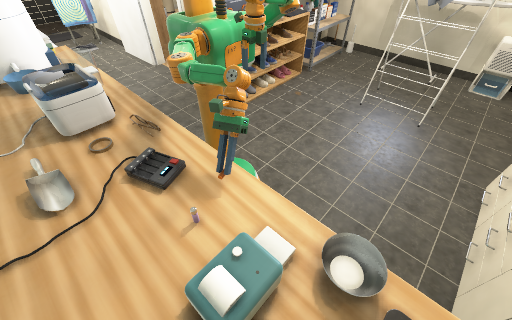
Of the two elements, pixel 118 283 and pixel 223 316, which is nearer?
pixel 223 316

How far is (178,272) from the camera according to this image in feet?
1.572

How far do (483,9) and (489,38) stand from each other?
33.3cm

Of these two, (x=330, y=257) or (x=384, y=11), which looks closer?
(x=330, y=257)

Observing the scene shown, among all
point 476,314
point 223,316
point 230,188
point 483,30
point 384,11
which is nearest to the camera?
point 223,316

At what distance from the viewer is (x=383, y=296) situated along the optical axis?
1.477 ft

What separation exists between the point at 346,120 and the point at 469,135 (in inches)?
44.39

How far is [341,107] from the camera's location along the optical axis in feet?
8.449

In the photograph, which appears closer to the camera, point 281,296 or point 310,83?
point 281,296

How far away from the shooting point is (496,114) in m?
2.496

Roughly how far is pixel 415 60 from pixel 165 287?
13.507 feet

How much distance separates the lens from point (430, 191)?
1.749 meters

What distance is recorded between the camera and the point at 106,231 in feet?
1.782

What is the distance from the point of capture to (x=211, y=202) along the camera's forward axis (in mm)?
603

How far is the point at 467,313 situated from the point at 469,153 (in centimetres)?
160.3

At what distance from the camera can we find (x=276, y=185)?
178.0cm

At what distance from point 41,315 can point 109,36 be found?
482.8 cm

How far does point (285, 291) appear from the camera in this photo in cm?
45.5

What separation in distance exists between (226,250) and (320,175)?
1528mm

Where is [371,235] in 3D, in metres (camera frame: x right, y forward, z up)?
(0.731, 1.493, -0.478)

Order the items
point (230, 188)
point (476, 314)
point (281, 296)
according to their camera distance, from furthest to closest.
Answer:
point (476, 314)
point (230, 188)
point (281, 296)

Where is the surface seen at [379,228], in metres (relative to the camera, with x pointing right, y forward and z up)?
(0.800, 1.528, -0.444)

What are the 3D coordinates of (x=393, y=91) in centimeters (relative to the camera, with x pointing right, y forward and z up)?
(165.6, 284.0, 82.5)
